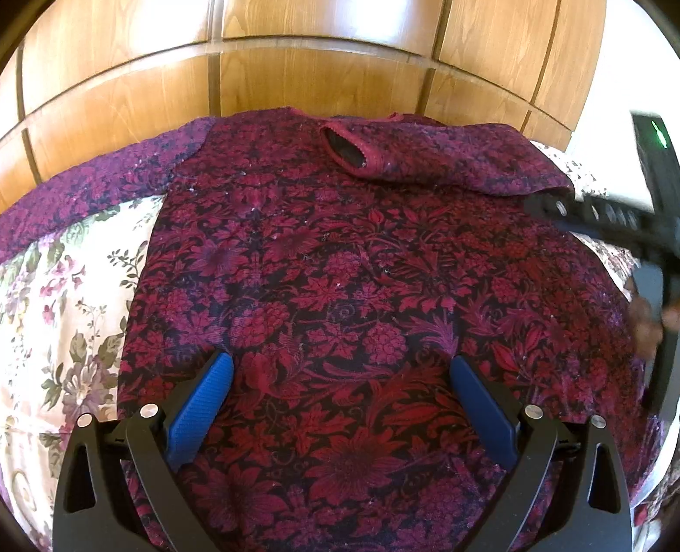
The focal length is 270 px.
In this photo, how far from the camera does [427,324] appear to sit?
115mm

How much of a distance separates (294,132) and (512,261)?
0.234m

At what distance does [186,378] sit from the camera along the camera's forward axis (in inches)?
3.45

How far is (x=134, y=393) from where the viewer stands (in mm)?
76

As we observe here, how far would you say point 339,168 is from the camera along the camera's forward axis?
0.206m

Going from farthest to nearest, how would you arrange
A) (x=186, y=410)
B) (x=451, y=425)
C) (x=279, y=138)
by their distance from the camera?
(x=279, y=138), (x=451, y=425), (x=186, y=410)

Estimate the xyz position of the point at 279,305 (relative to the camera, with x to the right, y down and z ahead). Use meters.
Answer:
(-0.027, 0.013, 0.115)

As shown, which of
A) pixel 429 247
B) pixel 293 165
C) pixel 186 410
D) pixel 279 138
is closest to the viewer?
pixel 186 410

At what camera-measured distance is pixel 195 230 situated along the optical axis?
14.1 centimetres

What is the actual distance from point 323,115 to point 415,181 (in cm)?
30.8

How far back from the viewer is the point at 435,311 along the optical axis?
0.394ft

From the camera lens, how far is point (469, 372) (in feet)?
0.284

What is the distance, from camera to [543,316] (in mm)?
123

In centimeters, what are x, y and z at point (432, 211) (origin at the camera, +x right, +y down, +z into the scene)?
(6.8, -4.7, 18.4)

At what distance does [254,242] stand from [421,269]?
91mm

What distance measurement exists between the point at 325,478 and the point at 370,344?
5.7cm

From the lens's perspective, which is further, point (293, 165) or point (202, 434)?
point (293, 165)

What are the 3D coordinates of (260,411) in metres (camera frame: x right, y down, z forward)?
(-0.029, 0.049, 0.086)

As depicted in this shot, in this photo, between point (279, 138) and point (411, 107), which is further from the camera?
point (411, 107)

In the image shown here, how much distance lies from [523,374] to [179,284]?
17.3cm

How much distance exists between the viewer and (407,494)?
0.068 m

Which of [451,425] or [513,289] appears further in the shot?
[513,289]

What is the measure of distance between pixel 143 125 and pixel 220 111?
0.134 metres
